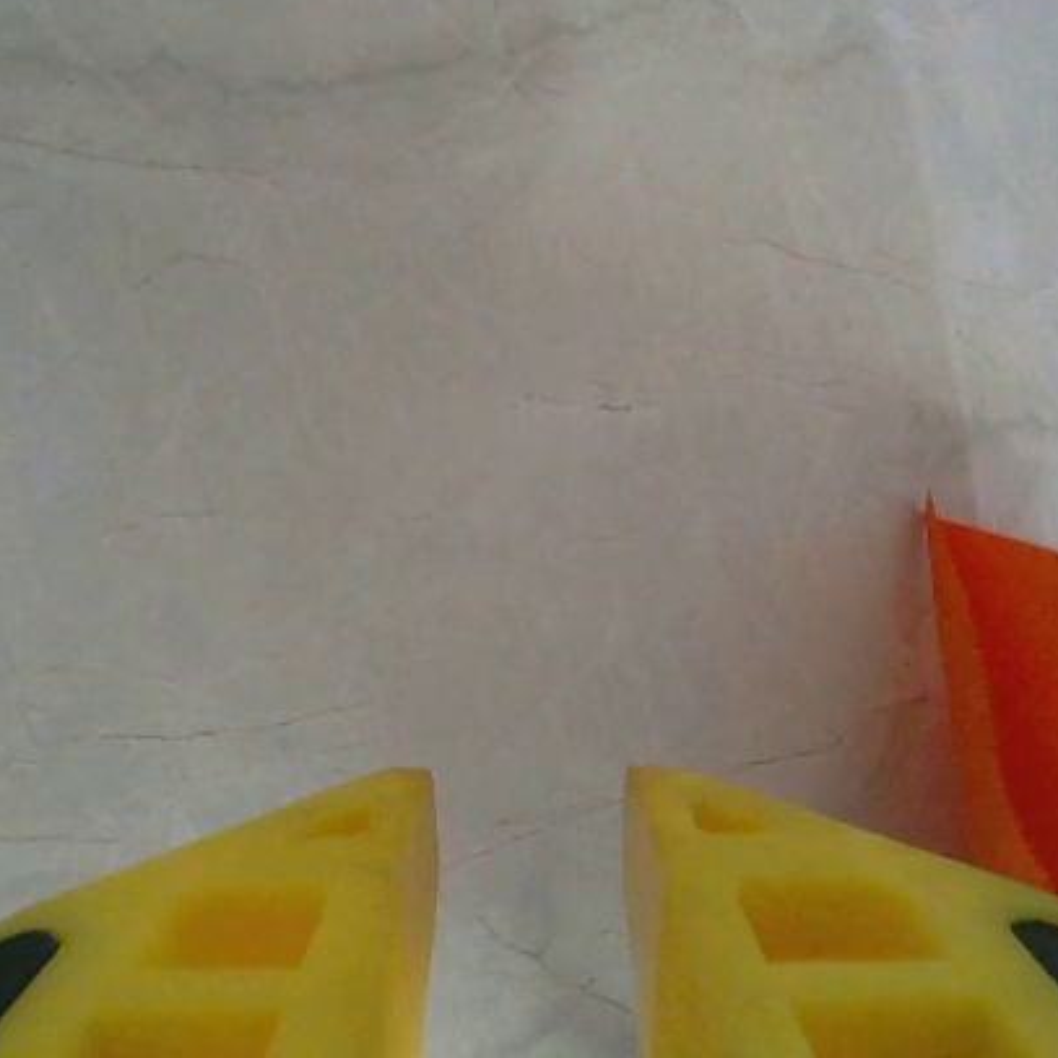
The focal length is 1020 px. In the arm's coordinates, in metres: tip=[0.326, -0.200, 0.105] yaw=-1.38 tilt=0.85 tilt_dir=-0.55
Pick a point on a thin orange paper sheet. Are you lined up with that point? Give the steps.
Thin orange paper sheet: pixel (1051, 640)
Spot straight below the gripper: (197, 721)
Gap right in the image ≈ 0.185 m
Gap up in the image ≈ 0.006 m
Image right, in the arm's axes = (cos(yaw), sin(yaw)) = (cos(-1.38), sin(-1.38)) = (0.190, -0.982)
Image up, in the arm's axes = (-sin(yaw), cos(yaw)) = (0.982, 0.190)
Move = gap right · image right + gap up · image up = 0.185 · (0.190, -0.982) + 0.006 · (0.982, 0.190) = (0.041, -0.181) m
Goal = tip + move = (0.326, -0.200) + (0.041, -0.181) = (0.367, -0.381) m
Length of the move = √(0.041² + (-0.181)²) = 0.186 m
Lined up (within 0.02 m)? 0.186 ≥ 0.02, so no
